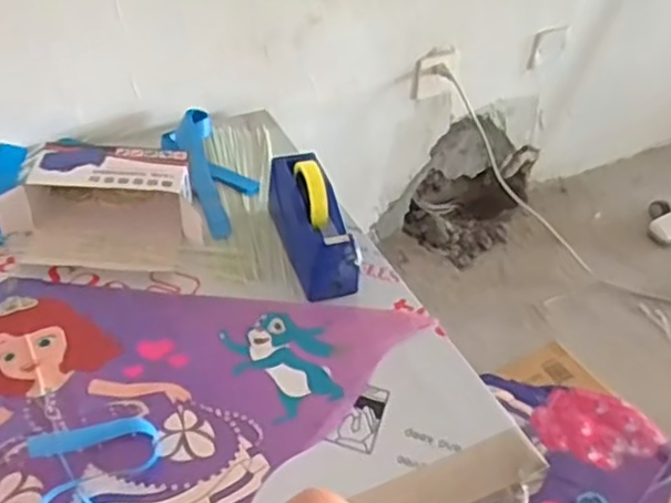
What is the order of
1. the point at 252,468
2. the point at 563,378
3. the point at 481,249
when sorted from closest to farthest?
1. the point at 252,468
2. the point at 563,378
3. the point at 481,249

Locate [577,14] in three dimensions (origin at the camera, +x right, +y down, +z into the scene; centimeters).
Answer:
(49.0, -48.0, 154.4)

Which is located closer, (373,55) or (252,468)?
(252,468)

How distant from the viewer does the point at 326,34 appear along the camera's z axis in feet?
4.266

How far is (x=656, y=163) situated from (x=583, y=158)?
6.50 inches

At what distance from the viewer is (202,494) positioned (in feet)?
2.522

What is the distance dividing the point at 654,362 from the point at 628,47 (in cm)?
68.2

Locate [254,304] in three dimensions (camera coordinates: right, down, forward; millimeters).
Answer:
(-104, 67, 968)

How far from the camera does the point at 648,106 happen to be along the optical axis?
1.723m

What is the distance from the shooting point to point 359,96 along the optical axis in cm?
141.2

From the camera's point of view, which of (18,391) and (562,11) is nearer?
(18,391)

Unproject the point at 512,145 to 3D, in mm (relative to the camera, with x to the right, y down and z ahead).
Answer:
(400, -239, 1715)

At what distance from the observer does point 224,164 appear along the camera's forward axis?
1176 millimetres

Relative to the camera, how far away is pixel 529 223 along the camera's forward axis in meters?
1.728

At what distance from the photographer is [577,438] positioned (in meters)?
1.204

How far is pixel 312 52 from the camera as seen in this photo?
130.9 cm

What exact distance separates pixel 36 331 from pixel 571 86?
4.171 feet

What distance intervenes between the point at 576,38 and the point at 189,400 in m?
1.176

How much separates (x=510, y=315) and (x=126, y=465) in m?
0.977

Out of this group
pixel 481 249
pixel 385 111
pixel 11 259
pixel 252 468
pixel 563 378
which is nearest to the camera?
pixel 252 468

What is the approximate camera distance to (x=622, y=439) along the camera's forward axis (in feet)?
3.926

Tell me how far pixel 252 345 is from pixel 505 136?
96.6 centimetres

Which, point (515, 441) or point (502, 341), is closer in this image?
point (515, 441)
